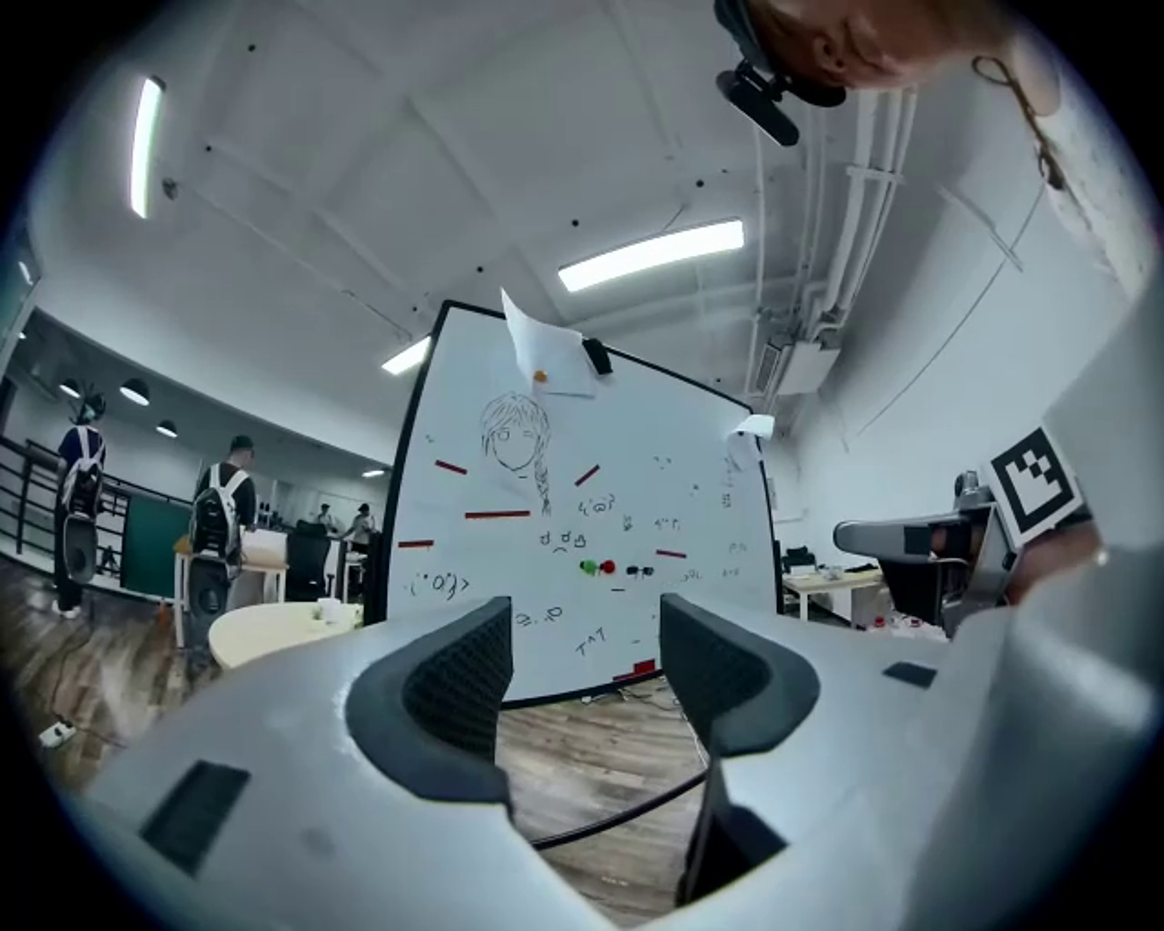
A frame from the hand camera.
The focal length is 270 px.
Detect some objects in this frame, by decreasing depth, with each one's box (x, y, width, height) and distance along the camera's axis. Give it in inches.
- fluorescent ceiling light: [382, 336, 49, 39], 91.9 in
- fluorescent ceiling light: [558, 220, 186, 73], 49.7 in
- white paper sheet: [502, 289, 93, 107], 27.5 in
- whiteboard: [384, 302, 393, 400], 23.7 in

